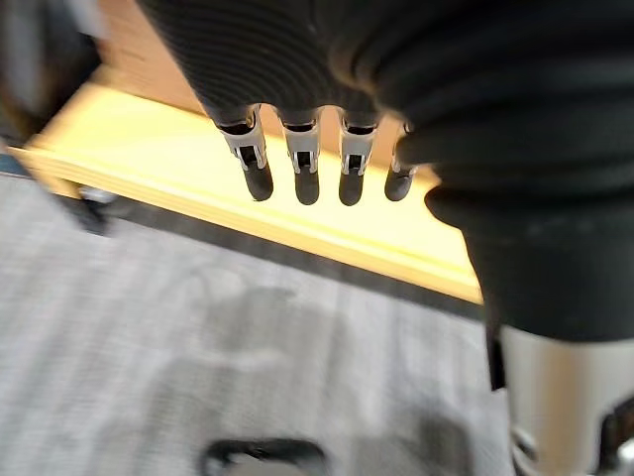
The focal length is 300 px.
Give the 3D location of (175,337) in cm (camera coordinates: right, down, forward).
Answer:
(-23.8, 14.3, 47.5)

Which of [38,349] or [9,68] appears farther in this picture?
[38,349]

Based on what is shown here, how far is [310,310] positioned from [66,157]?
407 millimetres

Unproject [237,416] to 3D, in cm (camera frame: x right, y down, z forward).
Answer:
(-13.2, 25.1, 44.5)

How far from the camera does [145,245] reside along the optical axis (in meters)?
0.53

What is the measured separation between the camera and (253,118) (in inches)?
4.45

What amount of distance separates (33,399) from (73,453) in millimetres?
97

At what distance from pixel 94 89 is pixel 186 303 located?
337mm

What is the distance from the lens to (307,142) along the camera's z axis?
142mm

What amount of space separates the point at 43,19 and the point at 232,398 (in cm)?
51.5

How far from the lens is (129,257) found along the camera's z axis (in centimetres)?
51.9

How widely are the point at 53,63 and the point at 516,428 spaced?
0.51m

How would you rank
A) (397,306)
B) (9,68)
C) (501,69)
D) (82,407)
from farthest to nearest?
1. (397,306)
2. (82,407)
3. (9,68)
4. (501,69)

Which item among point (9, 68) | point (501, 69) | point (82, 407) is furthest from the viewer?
point (82, 407)

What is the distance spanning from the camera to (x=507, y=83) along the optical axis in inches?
1.71

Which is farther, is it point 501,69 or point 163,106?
point 163,106

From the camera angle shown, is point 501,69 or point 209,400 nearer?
point 501,69

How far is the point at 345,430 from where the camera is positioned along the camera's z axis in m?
0.46

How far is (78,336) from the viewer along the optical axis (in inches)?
17.78

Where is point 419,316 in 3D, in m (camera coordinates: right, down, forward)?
(0.179, 0.133, 0.572)

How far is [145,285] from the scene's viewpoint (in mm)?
502

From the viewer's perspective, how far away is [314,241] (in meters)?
0.41

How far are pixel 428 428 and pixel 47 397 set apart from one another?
1.857ft
